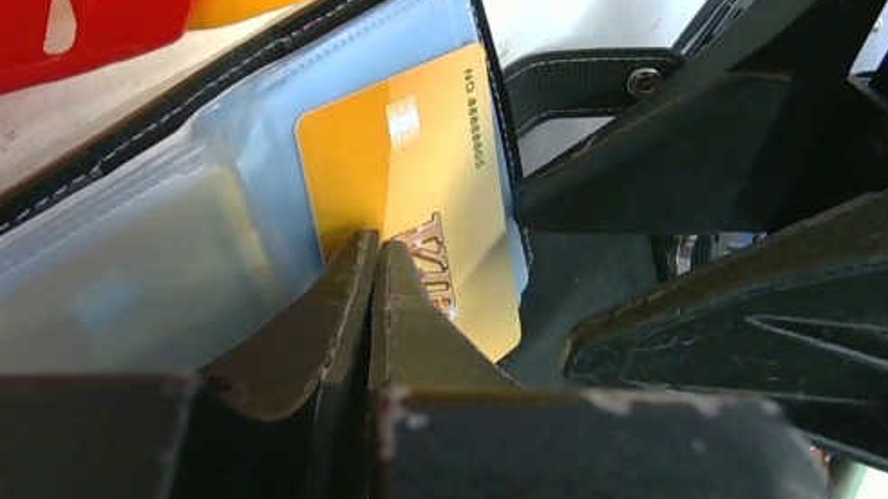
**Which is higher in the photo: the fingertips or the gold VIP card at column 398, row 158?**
the gold VIP card at column 398, row 158

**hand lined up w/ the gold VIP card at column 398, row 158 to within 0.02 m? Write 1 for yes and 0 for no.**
1

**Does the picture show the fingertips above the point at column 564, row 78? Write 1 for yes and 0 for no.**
0

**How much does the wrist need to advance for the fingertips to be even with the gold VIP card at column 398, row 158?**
0.8 in

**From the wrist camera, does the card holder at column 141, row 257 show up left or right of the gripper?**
left

